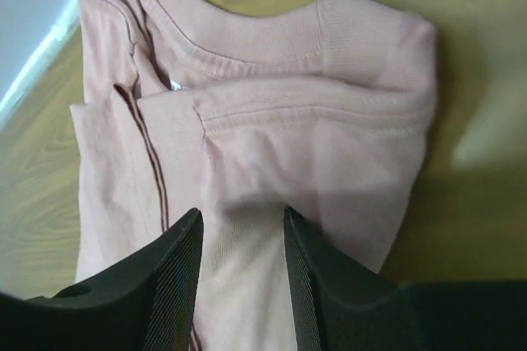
I need the distance between the fingertips and the pink cloth at pixel [302, 112]. Answer in inches. Return JSON.
=> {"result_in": 1.8}
